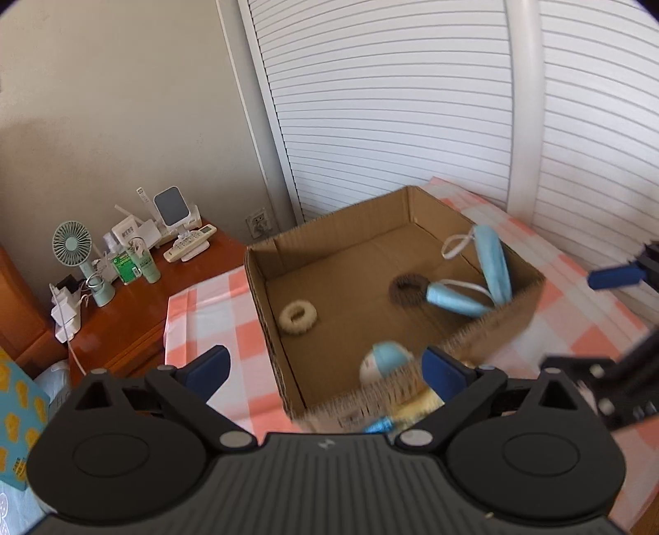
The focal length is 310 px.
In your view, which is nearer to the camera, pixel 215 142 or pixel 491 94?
pixel 491 94

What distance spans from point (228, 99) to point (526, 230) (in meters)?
0.86

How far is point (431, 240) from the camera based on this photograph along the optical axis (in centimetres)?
41.2

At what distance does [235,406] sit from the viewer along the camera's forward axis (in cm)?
29.0

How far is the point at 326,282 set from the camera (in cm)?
39.6

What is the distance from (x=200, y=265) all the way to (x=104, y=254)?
39.2 cm

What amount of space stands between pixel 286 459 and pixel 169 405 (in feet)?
0.13

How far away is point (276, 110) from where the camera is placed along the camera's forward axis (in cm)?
84.5

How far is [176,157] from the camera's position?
0.77 metres

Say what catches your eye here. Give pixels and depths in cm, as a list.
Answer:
- cream scrunchie (298, 318): 34.8 cm
- cardboard box (263, 263): 40.1 cm

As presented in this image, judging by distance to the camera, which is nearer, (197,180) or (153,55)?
(153,55)

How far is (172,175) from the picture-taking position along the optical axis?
2.572 feet

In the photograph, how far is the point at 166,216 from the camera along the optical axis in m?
0.61

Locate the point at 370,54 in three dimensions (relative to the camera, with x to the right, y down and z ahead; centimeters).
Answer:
(8.7, -45.3, 50.5)

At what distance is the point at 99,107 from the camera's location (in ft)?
1.79

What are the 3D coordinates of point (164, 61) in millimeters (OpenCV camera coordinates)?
(-455, -596, 609)

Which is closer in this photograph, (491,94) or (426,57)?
(491,94)

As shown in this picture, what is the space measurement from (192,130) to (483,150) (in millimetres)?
767
